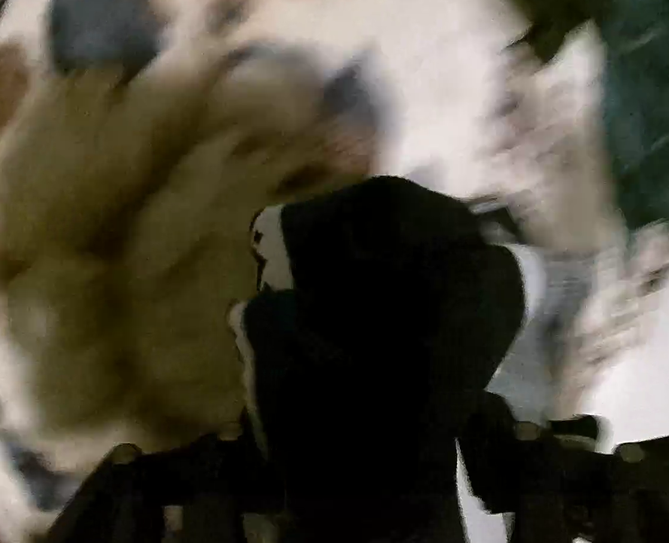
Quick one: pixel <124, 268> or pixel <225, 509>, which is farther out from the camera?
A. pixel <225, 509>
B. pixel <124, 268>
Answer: B
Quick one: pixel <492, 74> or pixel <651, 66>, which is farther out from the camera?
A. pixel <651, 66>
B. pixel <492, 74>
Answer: A
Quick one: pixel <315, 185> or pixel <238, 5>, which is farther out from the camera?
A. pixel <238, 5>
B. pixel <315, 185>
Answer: B
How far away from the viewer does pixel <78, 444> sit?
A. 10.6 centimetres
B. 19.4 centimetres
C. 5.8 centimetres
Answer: A
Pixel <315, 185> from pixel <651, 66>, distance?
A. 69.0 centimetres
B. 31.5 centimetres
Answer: A
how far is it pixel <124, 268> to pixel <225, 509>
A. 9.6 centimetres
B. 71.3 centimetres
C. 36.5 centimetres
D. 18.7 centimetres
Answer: A
